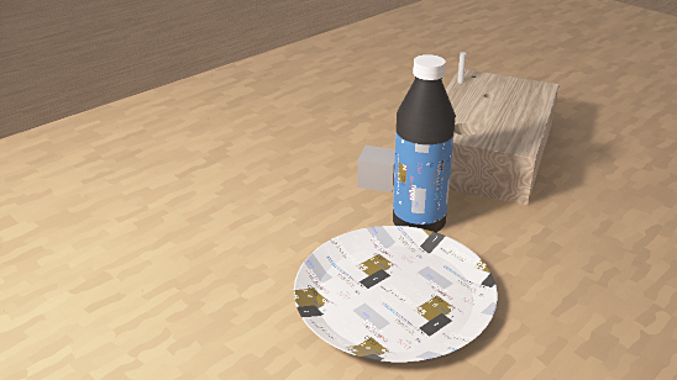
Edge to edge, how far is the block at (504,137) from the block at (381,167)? 0.7 inches
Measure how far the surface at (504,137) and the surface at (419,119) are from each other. 6.6 inches
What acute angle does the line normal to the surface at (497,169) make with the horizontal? 0 deg
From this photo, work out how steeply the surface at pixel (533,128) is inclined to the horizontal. 0 deg
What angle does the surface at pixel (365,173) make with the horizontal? 90 deg
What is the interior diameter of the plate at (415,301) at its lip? 7.4 inches
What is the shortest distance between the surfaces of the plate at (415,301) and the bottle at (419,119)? 0.2 inches
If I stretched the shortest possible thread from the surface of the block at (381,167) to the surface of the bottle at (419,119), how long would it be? 1.2 inches
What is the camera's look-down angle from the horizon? 33 deg
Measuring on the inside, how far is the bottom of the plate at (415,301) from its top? 0.4 inches
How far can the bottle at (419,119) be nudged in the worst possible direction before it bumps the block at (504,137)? 1.7 inches
